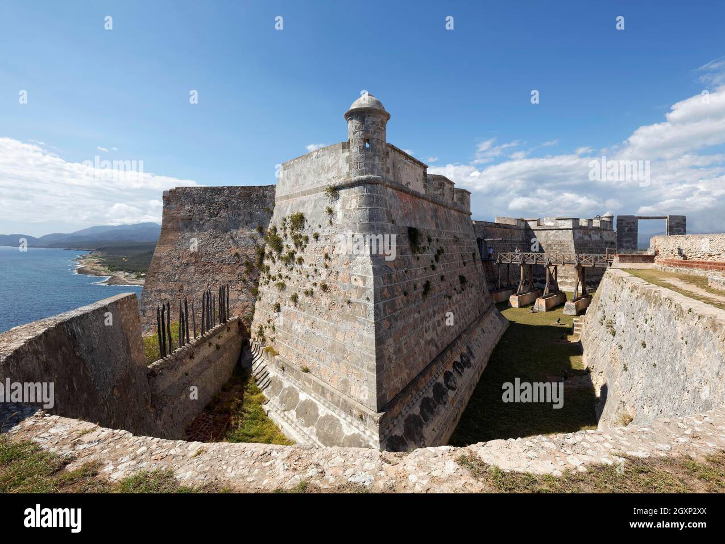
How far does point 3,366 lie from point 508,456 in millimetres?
6948

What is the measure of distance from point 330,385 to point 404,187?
687 cm

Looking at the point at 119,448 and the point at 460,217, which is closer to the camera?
the point at 119,448

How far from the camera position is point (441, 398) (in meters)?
9.38

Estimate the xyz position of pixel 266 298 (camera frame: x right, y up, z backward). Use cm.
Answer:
(-385, -106, -1210)

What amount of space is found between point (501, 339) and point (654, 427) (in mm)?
14054

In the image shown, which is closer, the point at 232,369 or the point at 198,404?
the point at 198,404

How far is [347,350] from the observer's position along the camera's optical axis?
8.28 metres

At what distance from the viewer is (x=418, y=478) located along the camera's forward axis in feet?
10.9

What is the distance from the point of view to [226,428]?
901cm

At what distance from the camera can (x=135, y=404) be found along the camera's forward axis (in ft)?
23.8

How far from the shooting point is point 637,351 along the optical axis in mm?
8497

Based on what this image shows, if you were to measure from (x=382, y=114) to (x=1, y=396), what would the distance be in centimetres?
973

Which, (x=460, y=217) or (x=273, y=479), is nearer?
(x=273, y=479)

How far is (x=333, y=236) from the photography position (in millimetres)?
9344

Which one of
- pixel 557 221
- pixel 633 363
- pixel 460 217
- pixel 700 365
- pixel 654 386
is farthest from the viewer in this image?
pixel 557 221

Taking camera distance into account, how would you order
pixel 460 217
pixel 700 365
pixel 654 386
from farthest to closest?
1. pixel 460 217
2. pixel 654 386
3. pixel 700 365

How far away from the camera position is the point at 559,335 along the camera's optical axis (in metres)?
17.7

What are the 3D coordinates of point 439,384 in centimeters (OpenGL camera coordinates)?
(253, -367, -976)

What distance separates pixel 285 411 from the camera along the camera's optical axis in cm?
910

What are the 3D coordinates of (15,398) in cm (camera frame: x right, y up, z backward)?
(-514, -187, -447)

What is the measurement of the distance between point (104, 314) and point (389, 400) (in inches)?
276

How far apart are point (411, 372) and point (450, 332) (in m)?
4.02
